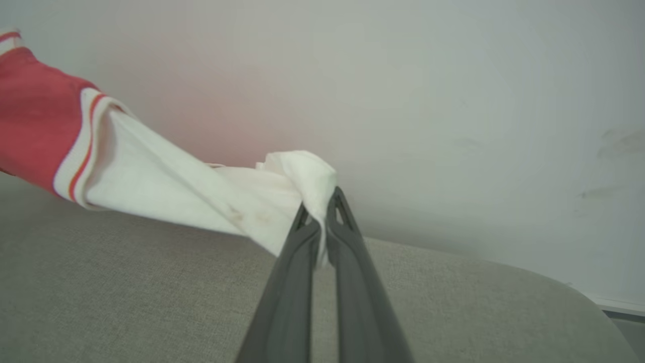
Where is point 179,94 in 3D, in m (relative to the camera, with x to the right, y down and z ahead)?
(-0.206, -0.122, 0.353)

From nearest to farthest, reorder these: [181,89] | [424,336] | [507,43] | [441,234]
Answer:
[424,336] → [507,43] → [181,89] → [441,234]

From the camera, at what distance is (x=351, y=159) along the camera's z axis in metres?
0.393

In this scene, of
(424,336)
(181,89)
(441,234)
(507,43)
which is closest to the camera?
(424,336)

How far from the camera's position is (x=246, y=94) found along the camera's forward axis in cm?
34.0

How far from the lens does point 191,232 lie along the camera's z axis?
28.4 cm

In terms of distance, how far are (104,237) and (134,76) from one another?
0.744ft

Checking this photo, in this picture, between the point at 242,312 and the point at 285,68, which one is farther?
the point at 285,68

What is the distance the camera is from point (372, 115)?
0.337 meters

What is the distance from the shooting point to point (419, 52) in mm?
277

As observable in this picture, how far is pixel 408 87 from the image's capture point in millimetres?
306

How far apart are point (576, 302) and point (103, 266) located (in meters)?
0.524

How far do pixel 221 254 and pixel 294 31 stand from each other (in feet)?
0.863

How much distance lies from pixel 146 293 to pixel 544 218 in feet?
1.970

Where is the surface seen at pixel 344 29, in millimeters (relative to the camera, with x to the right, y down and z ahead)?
(26, -165, 272)

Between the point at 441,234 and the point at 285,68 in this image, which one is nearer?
the point at 285,68

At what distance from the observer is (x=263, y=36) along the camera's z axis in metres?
0.286

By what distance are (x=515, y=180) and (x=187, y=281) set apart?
47.1 centimetres

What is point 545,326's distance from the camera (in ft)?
0.785

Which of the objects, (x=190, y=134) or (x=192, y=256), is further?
(x=190, y=134)

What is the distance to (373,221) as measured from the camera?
19.27 inches

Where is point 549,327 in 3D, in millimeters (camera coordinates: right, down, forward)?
(236, 156, 239)

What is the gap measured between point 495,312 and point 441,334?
0.071 m
